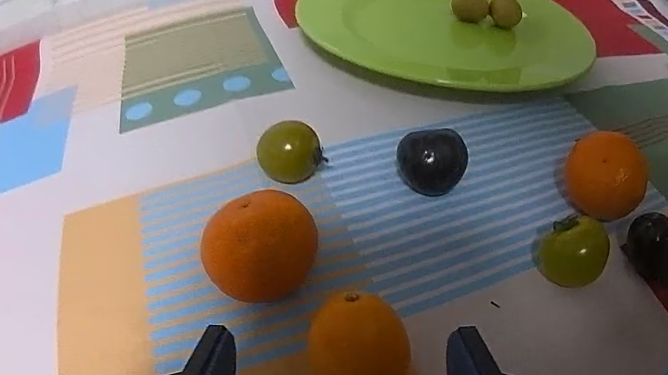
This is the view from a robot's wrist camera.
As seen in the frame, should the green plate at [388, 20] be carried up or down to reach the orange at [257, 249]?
down

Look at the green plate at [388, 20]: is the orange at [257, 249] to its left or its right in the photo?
left

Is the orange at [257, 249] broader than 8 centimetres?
No

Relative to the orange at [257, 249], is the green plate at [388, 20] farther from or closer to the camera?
farther

